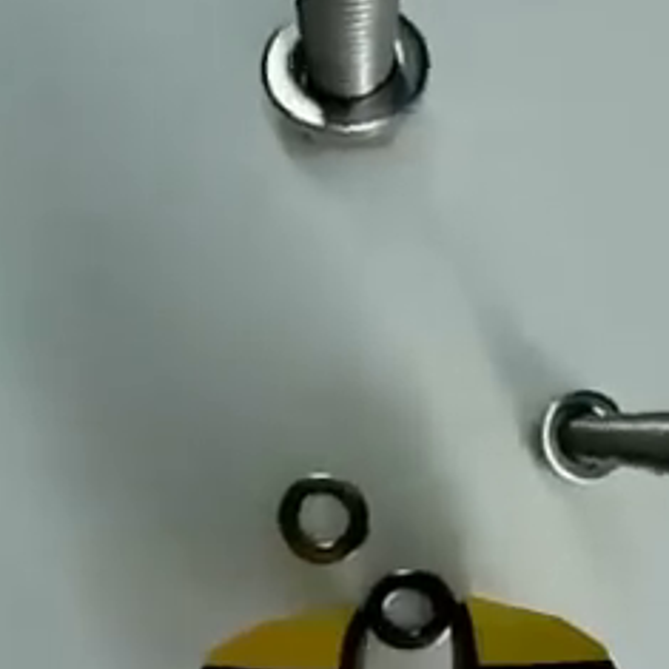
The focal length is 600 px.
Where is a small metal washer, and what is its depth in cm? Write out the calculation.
Location: (320, 485)
Edge pixels: (277, 518), (368, 518)
Span in the image = 368 - 277 = 91 px
True span ≈ 2.0 cm
Distance from the camera = focal length * true span / span in the image = 600 * 2.0 / 91 = 13.2 cm
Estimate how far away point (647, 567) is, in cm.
12.8
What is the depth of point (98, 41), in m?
0.14
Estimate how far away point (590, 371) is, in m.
0.13
